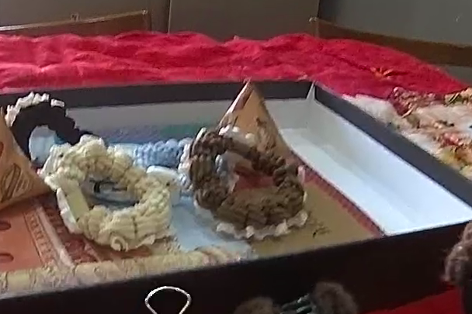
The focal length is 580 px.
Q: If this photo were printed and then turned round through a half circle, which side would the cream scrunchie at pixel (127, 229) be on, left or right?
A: Right
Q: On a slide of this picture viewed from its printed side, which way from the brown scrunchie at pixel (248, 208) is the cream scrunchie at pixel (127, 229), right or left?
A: Left
